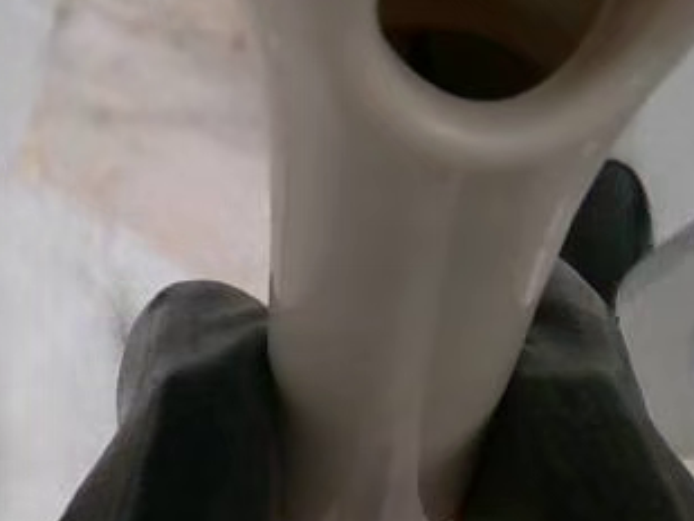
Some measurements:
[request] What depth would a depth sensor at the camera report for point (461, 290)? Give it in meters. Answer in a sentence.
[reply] It's 0.064 m away.
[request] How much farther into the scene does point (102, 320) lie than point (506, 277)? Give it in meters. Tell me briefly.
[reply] by 0.636 m
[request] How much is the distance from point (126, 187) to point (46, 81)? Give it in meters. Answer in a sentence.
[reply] I'd say 0.105 m.
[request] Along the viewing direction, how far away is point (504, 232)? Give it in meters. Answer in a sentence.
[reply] The camera is 0.063 m from point (504, 232).
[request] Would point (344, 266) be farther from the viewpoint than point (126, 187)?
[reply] no
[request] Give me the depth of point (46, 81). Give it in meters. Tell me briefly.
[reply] 0.699 m.
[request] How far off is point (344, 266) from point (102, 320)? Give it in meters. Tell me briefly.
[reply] 0.666 m or so.
